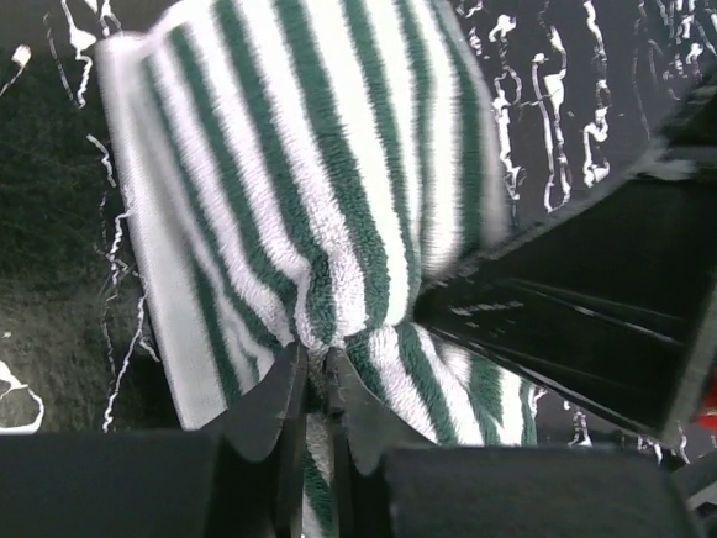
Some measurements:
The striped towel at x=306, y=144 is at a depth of 144 mm.
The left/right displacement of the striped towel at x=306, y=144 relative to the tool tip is 4 mm to the left.
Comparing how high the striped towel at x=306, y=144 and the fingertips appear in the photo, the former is higher.
